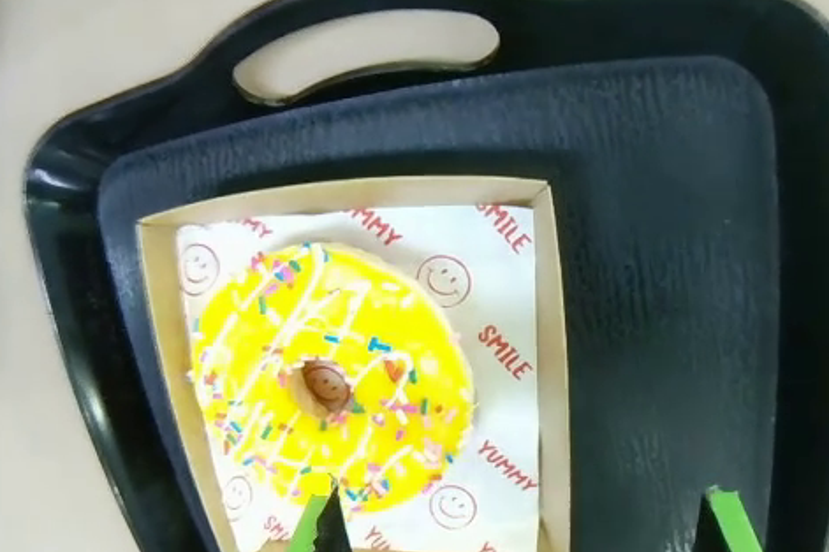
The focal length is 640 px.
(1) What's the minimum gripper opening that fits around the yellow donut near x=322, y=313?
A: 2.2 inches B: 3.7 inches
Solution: B: 3.7 inches
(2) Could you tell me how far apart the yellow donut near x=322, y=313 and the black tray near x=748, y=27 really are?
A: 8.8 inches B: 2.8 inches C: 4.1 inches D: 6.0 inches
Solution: D: 6.0 inches
